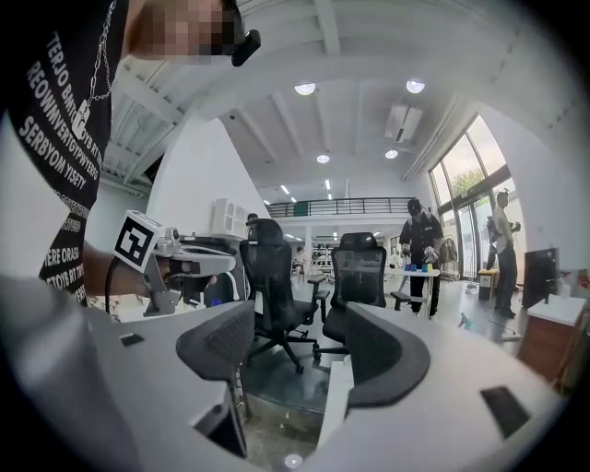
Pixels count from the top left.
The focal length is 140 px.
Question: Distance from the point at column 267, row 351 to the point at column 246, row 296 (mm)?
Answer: 563 millimeters

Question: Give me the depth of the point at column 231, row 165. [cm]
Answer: 279.8 centimeters

